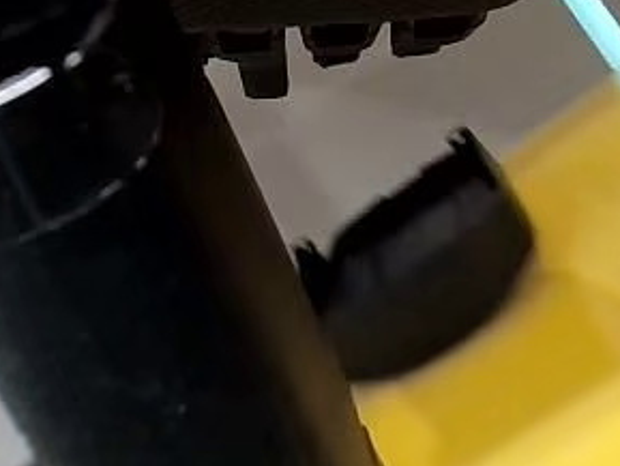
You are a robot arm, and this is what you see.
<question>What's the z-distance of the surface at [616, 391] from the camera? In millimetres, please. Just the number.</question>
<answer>193</answer>
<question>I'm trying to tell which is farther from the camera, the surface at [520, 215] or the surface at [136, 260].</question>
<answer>surface at [520, 215]</answer>
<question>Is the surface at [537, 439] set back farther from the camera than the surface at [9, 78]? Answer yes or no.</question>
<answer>yes</answer>
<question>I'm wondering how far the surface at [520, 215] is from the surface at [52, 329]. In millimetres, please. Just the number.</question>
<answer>269</answer>
